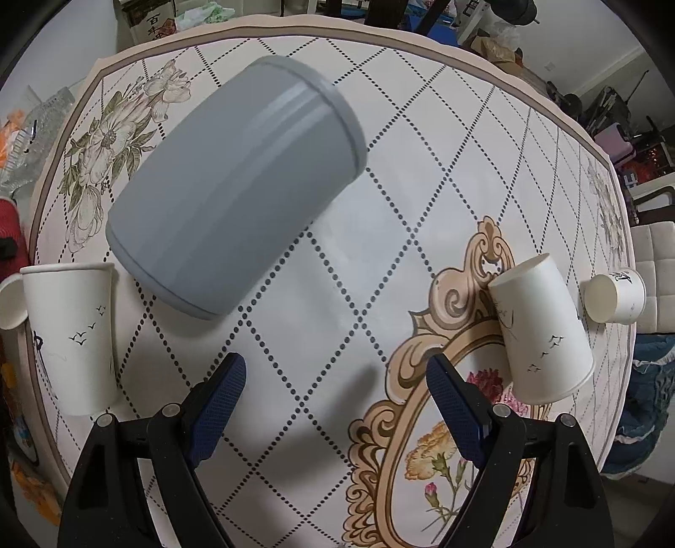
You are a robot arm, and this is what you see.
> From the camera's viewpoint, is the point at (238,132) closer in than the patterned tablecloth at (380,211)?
yes
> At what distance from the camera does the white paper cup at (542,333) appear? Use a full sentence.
From the viewpoint of this photo, the white paper cup at (542,333) is 12.7 cm away.
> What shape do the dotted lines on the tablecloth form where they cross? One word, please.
Diamond
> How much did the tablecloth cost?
Can't tell from a photo
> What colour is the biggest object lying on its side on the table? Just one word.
Grey
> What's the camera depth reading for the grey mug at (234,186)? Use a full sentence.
From the lens, the grey mug at (234,186) is about 7.4 cm away.
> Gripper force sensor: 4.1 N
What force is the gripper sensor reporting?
The gripper force sensor reads 4.1 N.
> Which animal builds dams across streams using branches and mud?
The beaver
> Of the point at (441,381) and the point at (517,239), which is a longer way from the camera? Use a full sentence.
Looking at the point at (441,381) and the point at (517,239), the one further back is the point at (517,239).
